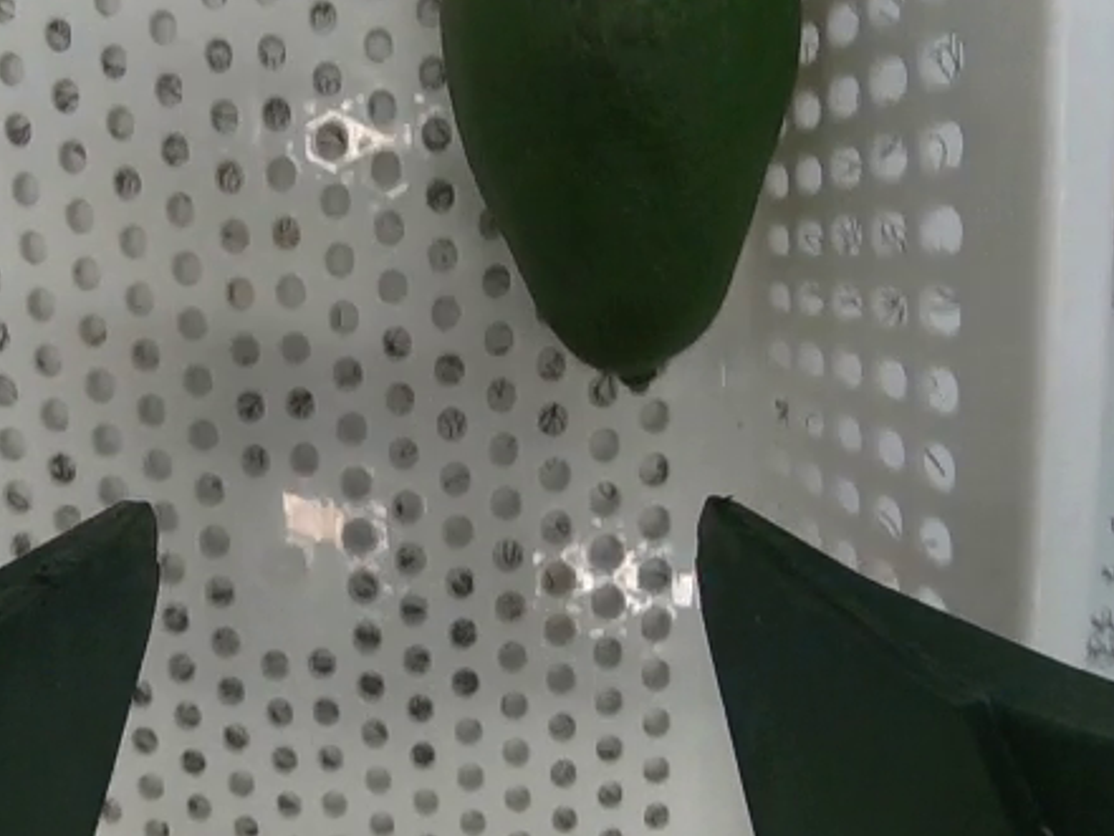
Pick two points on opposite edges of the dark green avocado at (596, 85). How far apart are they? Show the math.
Real span ≈ 5.5 cm
Opposite edges: (448, 85), (794, 85)
Span in the image = 794 − 448 = 346 px
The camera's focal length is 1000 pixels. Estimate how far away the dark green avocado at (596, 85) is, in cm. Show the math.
Depth = focal length × real span ÷ span in the image = 1000 × 5.5 ÷ 346 = 15.9 cm
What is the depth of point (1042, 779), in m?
0.07
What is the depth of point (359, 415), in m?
0.21
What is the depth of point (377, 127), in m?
0.20
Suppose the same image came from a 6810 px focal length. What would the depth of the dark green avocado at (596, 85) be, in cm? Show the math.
Depth = focal length × real span ÷ span in the image = 6810 × 5.5 ÷ 346 = 108.3 cm
